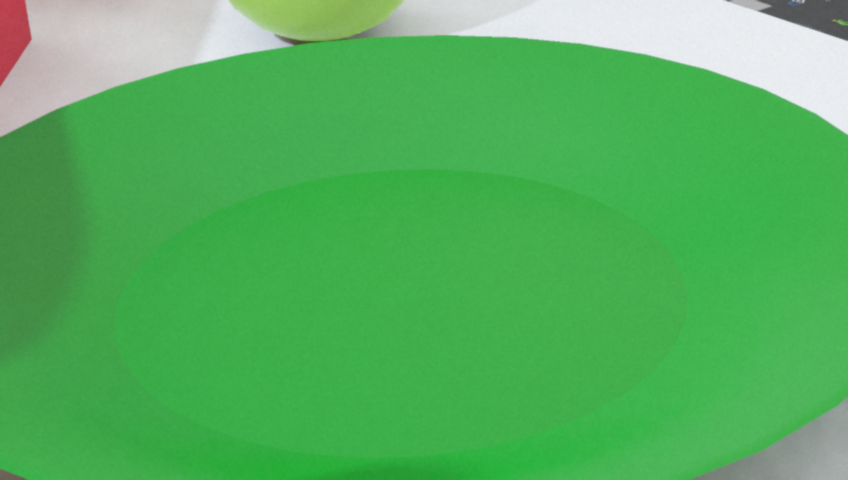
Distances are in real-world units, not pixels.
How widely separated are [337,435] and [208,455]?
2.7 centimetres

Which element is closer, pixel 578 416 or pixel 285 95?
pixel 578 416

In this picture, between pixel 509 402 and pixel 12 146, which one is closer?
pixel 509 402

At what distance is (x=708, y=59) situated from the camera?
0.480 meters

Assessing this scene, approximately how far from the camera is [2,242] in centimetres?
35.2

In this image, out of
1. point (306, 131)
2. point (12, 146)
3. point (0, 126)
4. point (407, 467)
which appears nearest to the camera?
point (407, 467)

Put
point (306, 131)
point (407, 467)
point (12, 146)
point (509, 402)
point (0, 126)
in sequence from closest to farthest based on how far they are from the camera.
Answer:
point (407, 467), point (509, 402), point (12, 146), point (306, 131), point (0, 126)

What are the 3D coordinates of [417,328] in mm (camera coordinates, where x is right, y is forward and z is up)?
(-1, 332, -20)

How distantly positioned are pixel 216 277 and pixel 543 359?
0.086 m

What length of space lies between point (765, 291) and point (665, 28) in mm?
197

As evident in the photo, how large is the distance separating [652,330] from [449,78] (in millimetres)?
127

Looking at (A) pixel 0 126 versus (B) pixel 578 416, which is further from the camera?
(A) pixel 0 126

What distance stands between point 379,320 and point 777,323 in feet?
0.285

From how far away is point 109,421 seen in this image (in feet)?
0.968

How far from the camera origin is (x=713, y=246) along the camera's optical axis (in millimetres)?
353

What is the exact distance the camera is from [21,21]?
20.13 inches

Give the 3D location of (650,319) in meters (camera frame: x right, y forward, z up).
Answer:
(0.050, 0.331, -0.018)

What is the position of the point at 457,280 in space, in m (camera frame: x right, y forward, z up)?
(0.008, 0.350, -0.009)

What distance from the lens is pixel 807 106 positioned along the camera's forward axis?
0.443 meters

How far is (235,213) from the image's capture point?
386mm

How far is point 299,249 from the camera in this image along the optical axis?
367mm

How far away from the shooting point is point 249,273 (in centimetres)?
35.7
